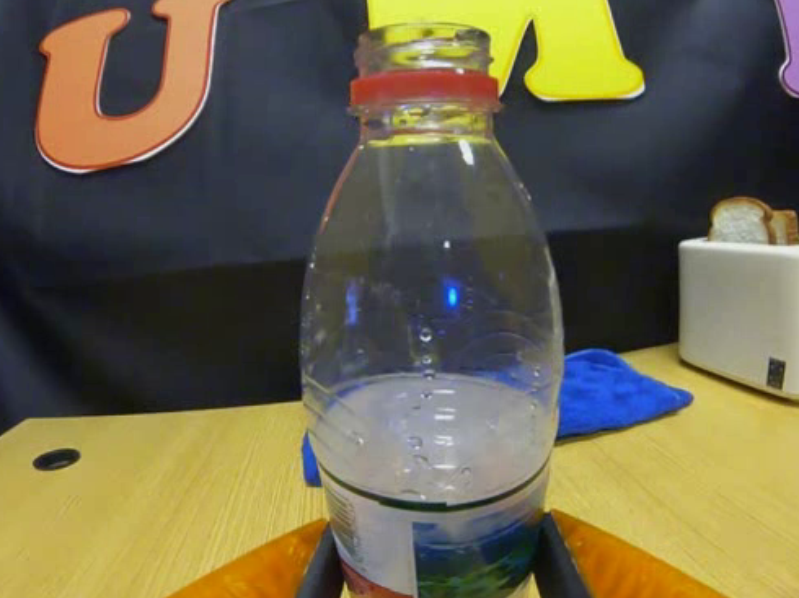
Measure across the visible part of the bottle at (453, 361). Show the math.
True size ~ 5.2 cm
Edges: (302, 361), (561, 361)
Size in pixels = 561 - 302 = 259 px
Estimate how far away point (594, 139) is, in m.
0.53
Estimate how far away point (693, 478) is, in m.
0.30
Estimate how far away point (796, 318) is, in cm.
36.8
